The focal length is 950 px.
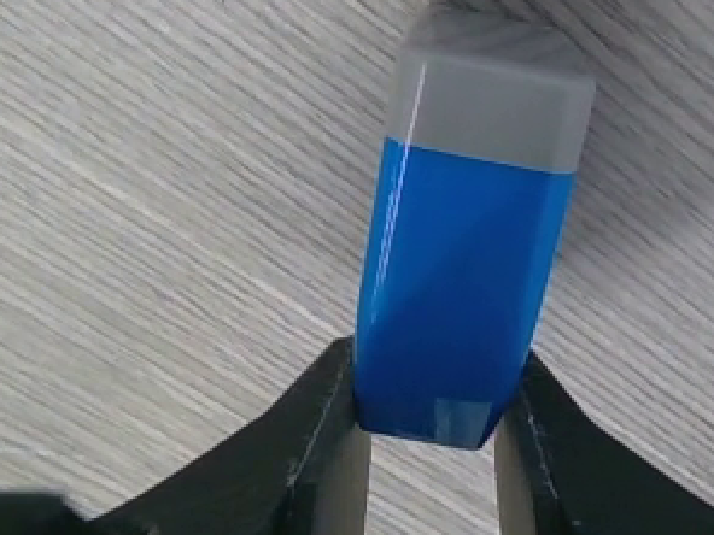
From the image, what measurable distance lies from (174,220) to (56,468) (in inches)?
2.94

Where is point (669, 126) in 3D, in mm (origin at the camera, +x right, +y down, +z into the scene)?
(48, -22, 141)

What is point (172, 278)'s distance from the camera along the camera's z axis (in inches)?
6.85

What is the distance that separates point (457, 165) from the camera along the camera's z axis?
107 mm

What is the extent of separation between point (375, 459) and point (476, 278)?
3.53 inches

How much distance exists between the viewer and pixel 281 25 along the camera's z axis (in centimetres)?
14.2

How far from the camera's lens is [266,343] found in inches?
7.08

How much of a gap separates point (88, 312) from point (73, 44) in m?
0.054

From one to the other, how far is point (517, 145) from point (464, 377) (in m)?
0.031

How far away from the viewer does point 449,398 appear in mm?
121

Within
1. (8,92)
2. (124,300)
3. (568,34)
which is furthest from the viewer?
(124,300)

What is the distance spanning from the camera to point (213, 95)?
15.1cm

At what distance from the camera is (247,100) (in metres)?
0.150

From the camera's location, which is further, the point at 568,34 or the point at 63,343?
the point at 63,343

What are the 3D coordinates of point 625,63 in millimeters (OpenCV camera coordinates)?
(40, -30, 137)

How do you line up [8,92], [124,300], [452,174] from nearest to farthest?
[452,174] → [8,92] → [124,300]

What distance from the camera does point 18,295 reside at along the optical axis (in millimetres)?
182

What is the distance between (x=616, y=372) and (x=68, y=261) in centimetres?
10.2

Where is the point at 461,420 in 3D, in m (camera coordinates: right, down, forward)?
(0.014, 0.020, 0.122)

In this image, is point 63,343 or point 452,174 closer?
point 452,174

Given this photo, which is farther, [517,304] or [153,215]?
[153,215]

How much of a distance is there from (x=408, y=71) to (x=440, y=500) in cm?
11.8

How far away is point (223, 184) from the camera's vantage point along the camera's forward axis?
0.160 meters
